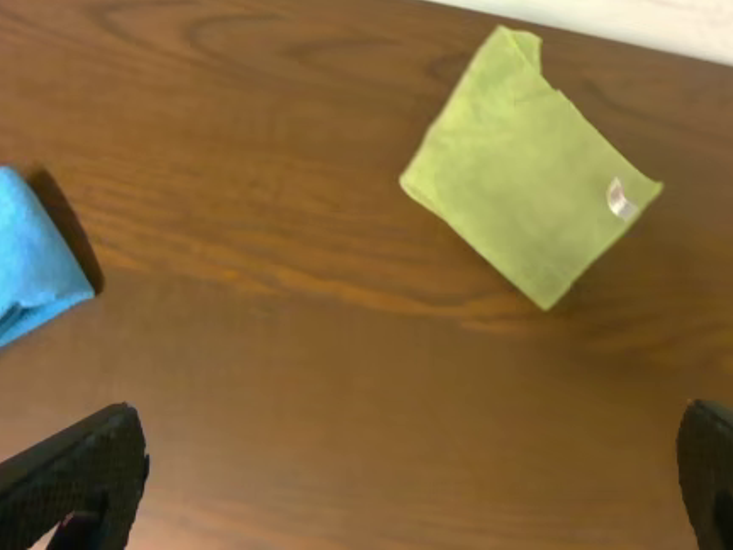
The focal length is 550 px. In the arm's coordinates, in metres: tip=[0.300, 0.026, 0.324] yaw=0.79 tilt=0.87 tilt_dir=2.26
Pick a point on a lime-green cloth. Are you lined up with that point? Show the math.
Lime-green cloth: pixel (514, 173)
Going straight down, the gripper lands at: (348, 484)
Gap right in the image ≈ 0.137 m
Gap up in the image ≈ 0.260 m
Image right, in the arm's axes = (cos(yaw), sin(yaw)) = (cos(0.79), sin(0.79)) = (0.704, 0.710)
Image up, in the arm's axes = (-sin(yaw), cos(yaw)) = (-0.710, 0.704)
Move = gap right × image right + gap up × image up = 0.137 × (0.704, 0.710) + 0.260 × (-0.710, 0.704) = (-0.088, 0.280) m
Target = tip + move = (0.300, 0.026) + (-0.088, 0.280) = (0.212, 0.306) m
Length of the move = √((-0.088)² + 0.280²) = 0.294 m
Lined up (within 0.02 m)? 0.294 ≥ 0.02, so no
